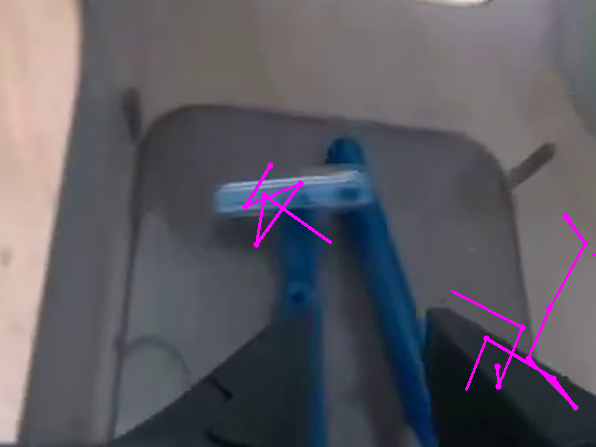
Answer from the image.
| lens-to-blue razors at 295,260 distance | 0.164 m |
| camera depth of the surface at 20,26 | 0.182 m |
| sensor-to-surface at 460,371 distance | 0.083 m |
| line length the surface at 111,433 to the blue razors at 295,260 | 0.063 m |
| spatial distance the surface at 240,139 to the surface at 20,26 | 0.075 m |
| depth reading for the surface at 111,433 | 0.143 m |
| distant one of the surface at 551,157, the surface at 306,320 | the surface at 551,157 |
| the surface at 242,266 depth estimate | 0.166 m |
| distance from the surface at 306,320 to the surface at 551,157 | 0.128 m |
